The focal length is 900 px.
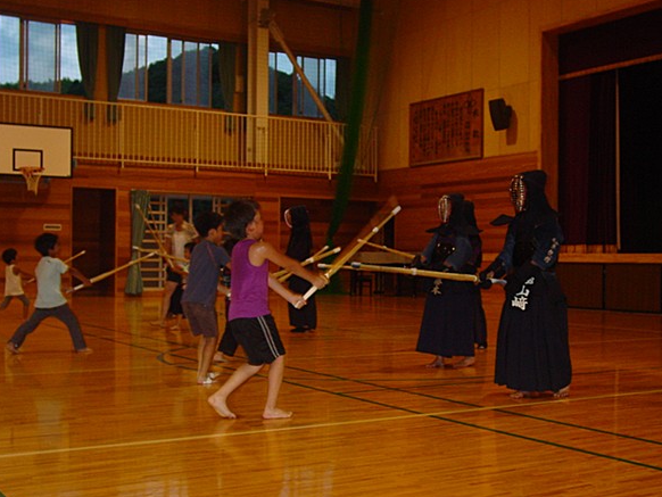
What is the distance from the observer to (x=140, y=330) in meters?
12.0

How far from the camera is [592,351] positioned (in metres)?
9.76

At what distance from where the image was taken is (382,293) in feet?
72.2

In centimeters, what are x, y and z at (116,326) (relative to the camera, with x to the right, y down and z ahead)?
(-298, 109, 1255)

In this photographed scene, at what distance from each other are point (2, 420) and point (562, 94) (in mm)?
14902

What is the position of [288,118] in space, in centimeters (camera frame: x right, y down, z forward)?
(-106, -323, 2249)

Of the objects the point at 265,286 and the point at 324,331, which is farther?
the point at 324,331

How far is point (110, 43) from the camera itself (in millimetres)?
20853

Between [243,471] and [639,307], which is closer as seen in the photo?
[243,471]

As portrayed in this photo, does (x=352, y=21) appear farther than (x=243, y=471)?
Yes

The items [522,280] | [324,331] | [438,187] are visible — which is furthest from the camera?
[438,187]

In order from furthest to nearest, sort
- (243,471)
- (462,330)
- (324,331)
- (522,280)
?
(324,331)
(462,330)
(522,280)
(243,471)

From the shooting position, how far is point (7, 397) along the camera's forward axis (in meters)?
6.45

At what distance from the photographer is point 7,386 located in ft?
23.0

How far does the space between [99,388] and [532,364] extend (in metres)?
3.25

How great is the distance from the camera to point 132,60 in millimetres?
21674

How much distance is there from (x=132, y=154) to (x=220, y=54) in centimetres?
347

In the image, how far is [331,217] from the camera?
73.8 ft

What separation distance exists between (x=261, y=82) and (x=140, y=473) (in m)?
18.6

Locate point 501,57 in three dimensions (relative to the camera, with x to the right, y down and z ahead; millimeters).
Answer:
(3611, -4057, 19131)

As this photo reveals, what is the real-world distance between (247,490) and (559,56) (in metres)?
15.9

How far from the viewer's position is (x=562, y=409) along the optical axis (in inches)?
237

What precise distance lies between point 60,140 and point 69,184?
48.8 inches
